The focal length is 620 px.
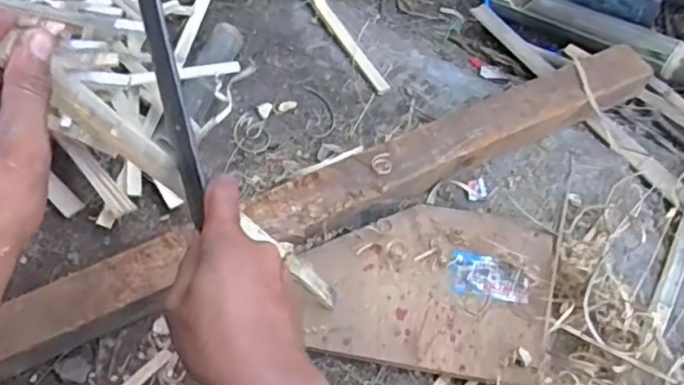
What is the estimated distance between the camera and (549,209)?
820mm

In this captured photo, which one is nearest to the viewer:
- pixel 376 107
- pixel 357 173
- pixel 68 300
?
pixel 68 300

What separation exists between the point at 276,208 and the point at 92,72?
274 millimetres

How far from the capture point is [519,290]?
733mm

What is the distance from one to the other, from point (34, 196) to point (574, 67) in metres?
0.781

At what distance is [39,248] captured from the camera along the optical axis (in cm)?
77.8

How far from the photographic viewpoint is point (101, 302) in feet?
2.264

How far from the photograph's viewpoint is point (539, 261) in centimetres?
74.6

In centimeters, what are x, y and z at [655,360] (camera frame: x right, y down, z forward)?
(35.0, 18.8, 70.8)

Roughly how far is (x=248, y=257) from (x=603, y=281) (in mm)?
475

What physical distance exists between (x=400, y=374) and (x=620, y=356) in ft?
0.782

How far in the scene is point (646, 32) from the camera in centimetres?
95.9

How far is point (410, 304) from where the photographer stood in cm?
72.8

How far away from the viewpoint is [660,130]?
0.935 m

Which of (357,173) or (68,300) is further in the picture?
(357,173)

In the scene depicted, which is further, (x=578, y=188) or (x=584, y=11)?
(x=584, y=11)

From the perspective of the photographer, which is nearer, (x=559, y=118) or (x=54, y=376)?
(x=54, y=376)

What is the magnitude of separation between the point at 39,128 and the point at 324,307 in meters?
0.482

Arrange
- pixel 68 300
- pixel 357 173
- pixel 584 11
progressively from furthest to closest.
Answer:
pixel 584 11 > pixel 357 173 > pixel 68 300

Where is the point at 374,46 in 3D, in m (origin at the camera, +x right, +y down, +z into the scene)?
(0.050, -0.225, 0.966)

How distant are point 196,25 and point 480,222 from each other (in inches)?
21.29

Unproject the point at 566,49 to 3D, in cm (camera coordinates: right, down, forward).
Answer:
(35.6, -22.6, 100.8)

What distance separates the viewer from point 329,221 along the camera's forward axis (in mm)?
757
